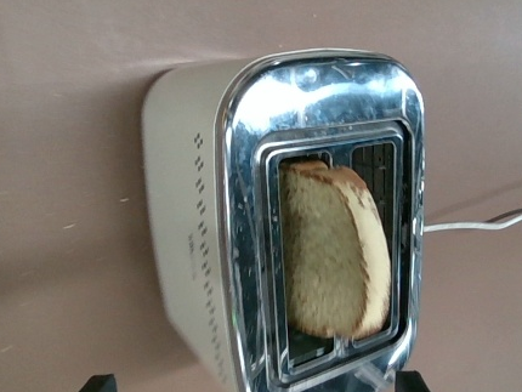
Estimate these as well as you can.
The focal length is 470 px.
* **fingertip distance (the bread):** 4.4 inches
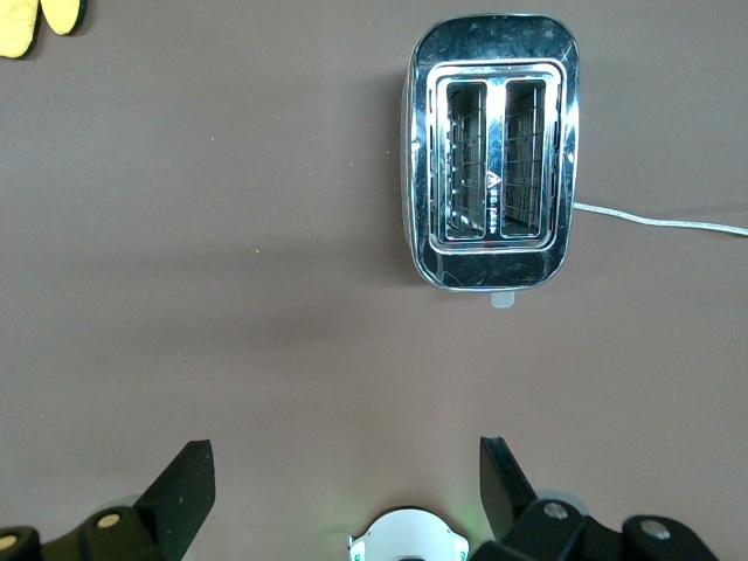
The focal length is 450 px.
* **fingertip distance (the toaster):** 12.6 inches
